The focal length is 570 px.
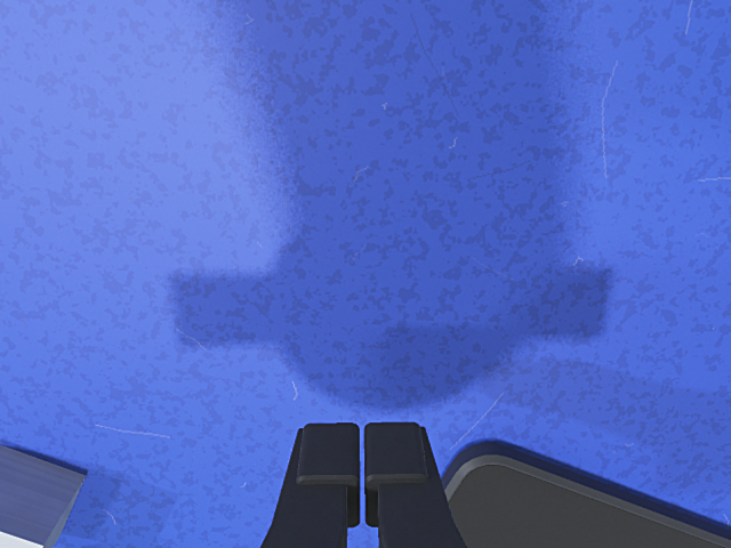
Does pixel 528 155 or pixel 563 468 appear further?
pixel 563 468

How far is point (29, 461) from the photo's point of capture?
157 millimetres

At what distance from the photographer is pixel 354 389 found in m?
0.15

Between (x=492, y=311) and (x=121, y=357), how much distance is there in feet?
0.32

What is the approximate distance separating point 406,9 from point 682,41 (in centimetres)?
6.0

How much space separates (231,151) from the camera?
12.9cm

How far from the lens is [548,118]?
0.420 feet

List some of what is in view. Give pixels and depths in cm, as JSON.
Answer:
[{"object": "cube", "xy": [33, 500], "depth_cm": 14.8}]

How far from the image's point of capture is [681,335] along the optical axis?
0.15 meters

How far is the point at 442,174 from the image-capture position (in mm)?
132

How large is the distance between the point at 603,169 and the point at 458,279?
4.2 centimetres

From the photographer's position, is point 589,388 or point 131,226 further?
point 589,388

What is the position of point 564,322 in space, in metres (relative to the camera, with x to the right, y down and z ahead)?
(0.052, 0.013, 0.147)

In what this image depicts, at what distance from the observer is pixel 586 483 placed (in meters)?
0.16

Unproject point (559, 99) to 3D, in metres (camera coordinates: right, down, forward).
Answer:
(0.043, -0.039, 0.127)

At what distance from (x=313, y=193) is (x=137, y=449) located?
89mm

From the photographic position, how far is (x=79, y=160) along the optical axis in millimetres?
129
